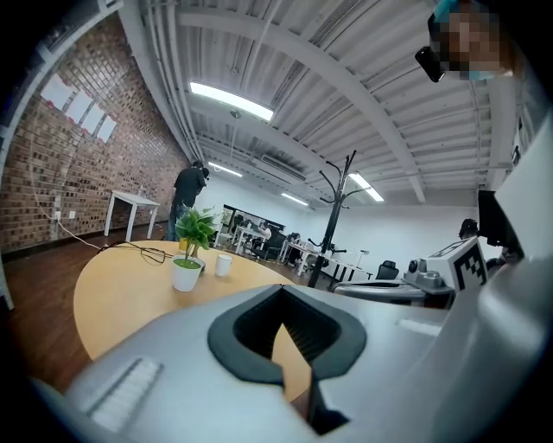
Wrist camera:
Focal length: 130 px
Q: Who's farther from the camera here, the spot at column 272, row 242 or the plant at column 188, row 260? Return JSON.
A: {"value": "spot at column 272, row 242"}
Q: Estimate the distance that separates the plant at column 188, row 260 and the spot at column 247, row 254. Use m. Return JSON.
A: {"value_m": 3.797}
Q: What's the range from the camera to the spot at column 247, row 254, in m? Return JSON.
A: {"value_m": 4.017}
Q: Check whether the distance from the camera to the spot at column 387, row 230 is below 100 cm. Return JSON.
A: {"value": false}
